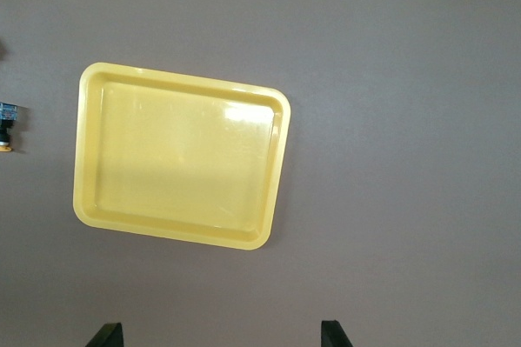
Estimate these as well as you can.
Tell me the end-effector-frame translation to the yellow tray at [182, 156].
Left by 9.0 centimeters, up by 9.4 centimeters, forward by 41.6 centimeters.

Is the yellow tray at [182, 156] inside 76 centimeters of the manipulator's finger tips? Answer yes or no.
Yes.

